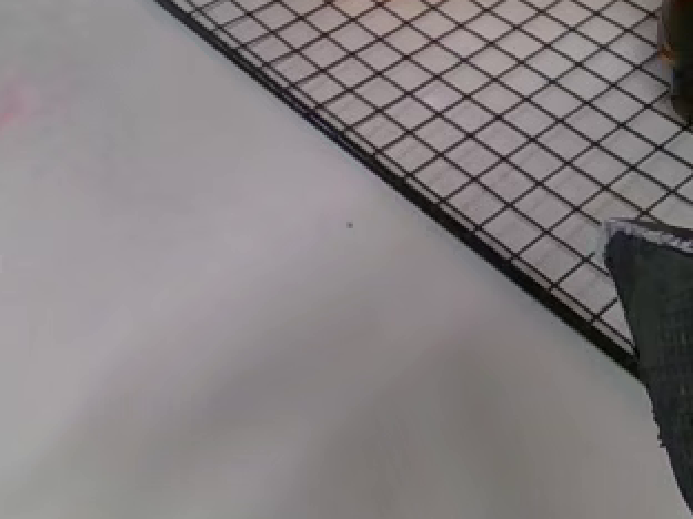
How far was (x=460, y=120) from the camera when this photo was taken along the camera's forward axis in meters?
0.27

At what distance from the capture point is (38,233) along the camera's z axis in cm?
23.1

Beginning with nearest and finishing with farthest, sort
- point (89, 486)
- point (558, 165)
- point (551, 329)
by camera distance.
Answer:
point (89, 486)
point (551, 329)
point (558, 165)

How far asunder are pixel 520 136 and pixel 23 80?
0.15 meters

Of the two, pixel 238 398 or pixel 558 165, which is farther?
pixel 558 165

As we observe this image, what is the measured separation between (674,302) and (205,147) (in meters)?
0.18

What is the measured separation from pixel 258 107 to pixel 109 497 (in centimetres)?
12.9

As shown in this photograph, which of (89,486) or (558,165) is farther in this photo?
(558,165)

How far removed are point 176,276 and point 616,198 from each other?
12.1 centimetres

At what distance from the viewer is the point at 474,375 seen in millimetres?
213

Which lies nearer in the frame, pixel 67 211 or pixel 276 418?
pixel 276 418

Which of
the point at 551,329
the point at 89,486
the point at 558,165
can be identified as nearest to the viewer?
the point at 89,486

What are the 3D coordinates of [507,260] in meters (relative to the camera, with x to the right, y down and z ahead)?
(0.041, 0.000, 0.234)

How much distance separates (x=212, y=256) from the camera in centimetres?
22.9

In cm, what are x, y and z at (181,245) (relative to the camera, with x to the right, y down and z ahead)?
(-4.4, -0.4, 23.1)

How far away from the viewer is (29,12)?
289 mm

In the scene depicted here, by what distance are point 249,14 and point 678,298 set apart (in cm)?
22.9

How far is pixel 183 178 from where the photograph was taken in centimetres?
24.6

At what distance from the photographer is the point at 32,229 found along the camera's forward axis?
231 millimetres

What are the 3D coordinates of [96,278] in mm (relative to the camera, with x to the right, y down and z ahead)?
(-65, 5, 223)

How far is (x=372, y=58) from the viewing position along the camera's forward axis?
0.28m

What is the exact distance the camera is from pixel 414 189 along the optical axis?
0.25 metres
